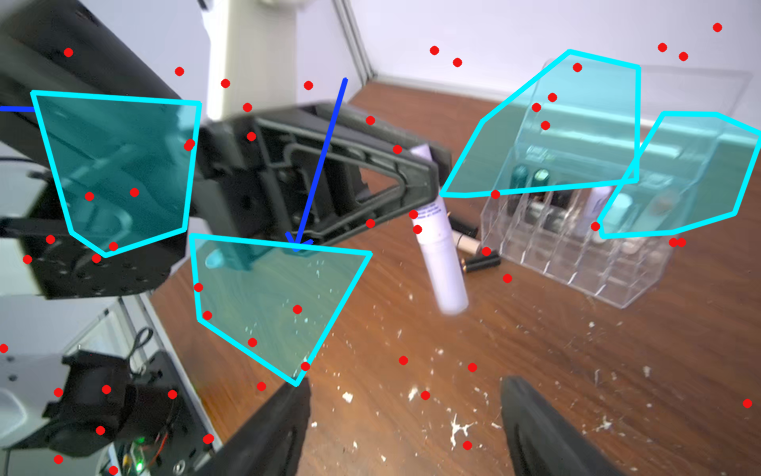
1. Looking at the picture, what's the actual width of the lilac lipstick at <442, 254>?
~18 millimetres.
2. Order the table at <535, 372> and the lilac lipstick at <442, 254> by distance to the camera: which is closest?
The lilac lipstick.
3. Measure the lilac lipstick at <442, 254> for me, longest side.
~61 millimetres.
